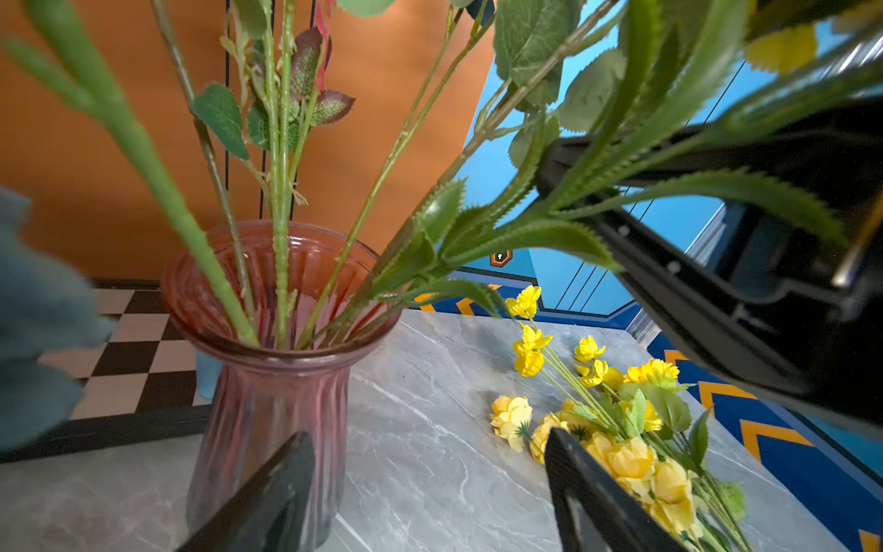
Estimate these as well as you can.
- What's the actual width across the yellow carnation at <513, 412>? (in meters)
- 0.042 m.
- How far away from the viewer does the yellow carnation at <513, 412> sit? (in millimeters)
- 355 mm.
